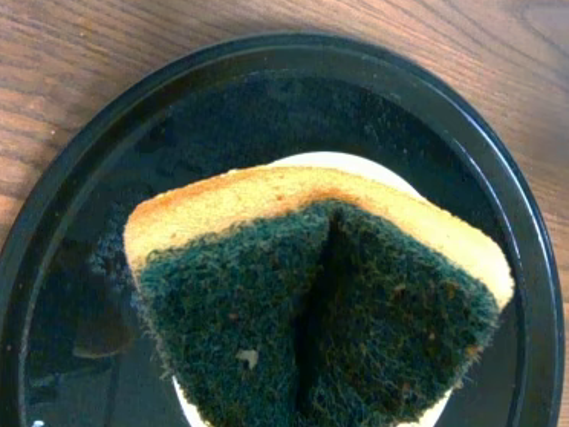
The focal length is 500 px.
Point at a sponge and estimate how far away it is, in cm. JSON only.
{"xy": [326, 291], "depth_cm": 7.3}
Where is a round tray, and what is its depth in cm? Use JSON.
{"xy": [276, 97], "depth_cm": 28.7}
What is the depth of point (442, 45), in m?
0.36
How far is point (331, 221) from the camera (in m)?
0.07
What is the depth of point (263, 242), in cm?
6.6
